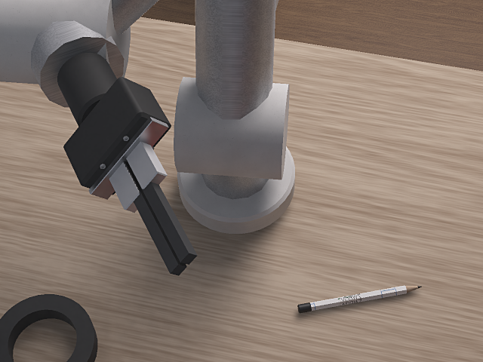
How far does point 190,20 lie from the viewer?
2321 mm

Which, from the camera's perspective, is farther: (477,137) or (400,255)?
(477,137)

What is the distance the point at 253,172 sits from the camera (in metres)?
1.02

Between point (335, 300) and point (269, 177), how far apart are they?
16.0 centimetres

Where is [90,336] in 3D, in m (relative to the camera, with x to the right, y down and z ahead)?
(-0.166, 0.172, 1.017)

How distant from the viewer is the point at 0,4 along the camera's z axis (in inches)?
34.60

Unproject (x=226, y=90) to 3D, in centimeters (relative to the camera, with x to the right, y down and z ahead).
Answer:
(-1.6, -9.6, 97.4)

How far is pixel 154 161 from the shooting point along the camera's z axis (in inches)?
30.61

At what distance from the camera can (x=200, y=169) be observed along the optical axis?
1.03 meters

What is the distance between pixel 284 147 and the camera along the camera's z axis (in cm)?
105.6

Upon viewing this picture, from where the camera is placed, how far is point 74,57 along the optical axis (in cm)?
86.0

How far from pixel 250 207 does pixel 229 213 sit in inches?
1.02

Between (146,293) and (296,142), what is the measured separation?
0.913 feet

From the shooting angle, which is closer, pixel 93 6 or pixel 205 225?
pixel 93 6

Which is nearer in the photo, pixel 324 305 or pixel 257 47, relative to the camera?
pixel 257 47

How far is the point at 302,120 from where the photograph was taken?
1199mm

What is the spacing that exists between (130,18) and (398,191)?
0.42m

